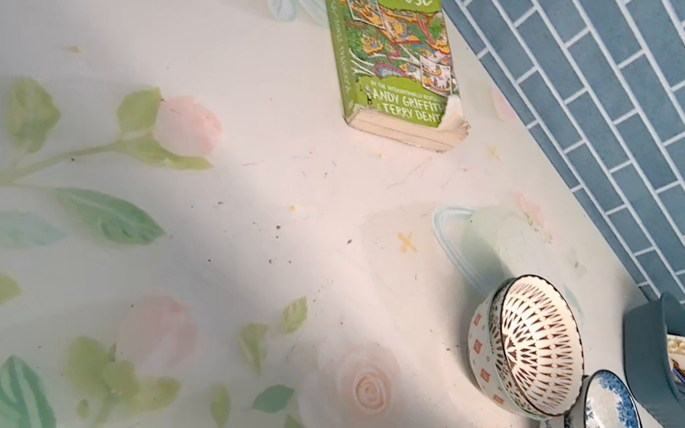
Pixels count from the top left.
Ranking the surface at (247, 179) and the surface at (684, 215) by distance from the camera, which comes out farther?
the surface at (684, 215)
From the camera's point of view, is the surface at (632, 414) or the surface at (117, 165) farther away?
the surface at (632, 414)
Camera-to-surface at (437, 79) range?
469 mm
